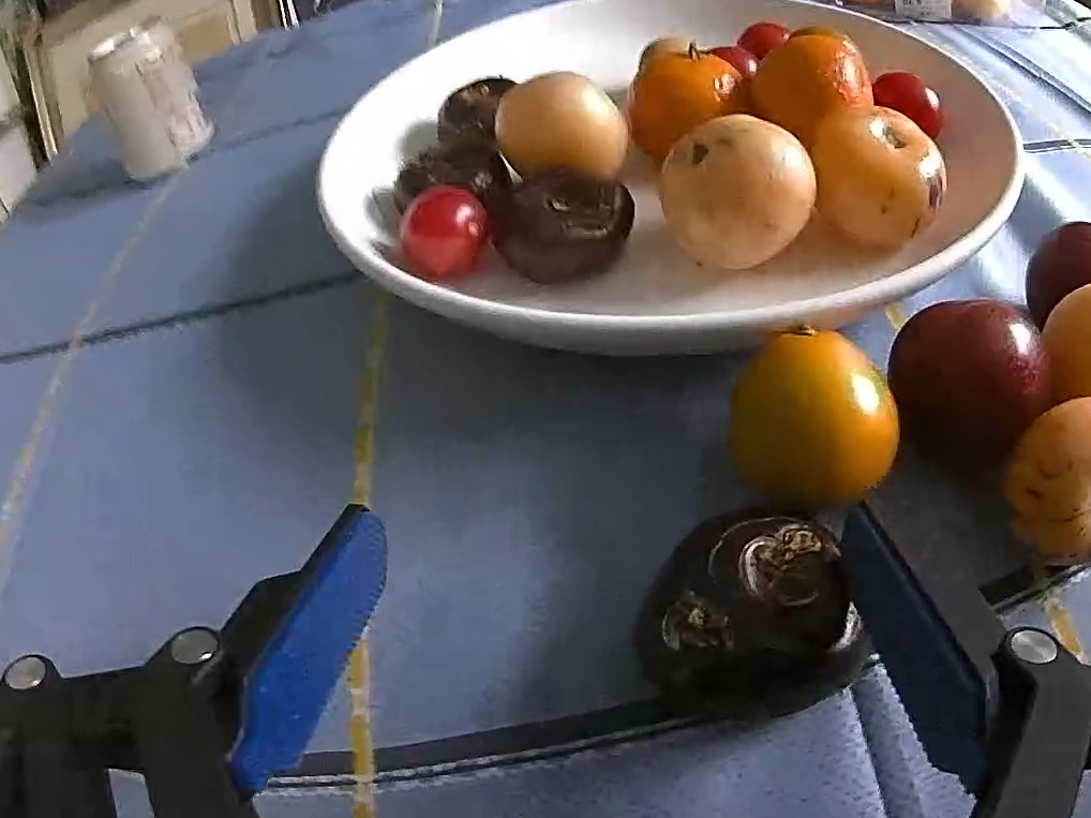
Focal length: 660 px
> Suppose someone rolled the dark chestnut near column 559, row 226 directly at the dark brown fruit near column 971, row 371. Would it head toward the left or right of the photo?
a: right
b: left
a
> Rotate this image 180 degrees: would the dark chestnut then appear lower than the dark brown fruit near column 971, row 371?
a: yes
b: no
a
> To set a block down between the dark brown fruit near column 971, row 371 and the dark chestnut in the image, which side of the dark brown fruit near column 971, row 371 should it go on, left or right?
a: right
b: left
b
